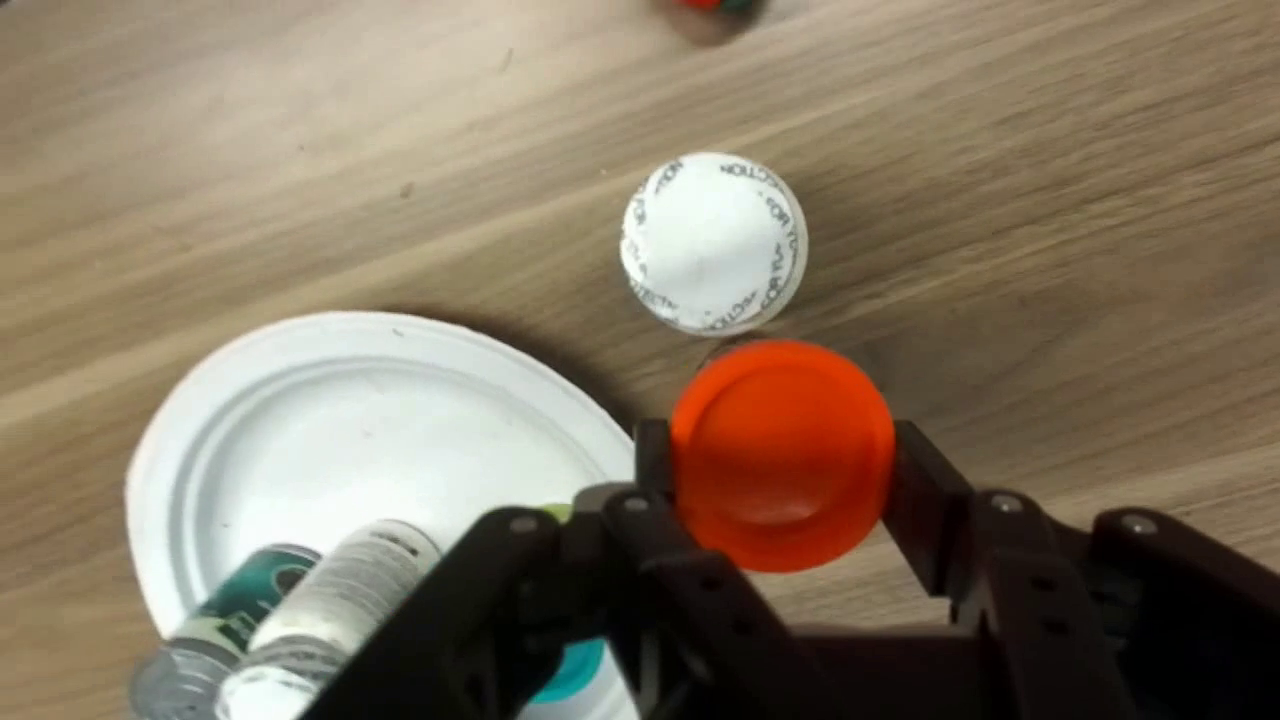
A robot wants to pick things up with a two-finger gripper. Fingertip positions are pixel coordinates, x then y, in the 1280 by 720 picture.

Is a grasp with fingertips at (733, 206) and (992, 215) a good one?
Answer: No

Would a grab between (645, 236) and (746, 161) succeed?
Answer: No

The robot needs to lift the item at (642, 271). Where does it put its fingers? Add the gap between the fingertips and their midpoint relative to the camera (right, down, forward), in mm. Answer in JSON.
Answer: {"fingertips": [[595, 224], [841, 243]], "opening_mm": 65, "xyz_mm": [19, -34, 193]}

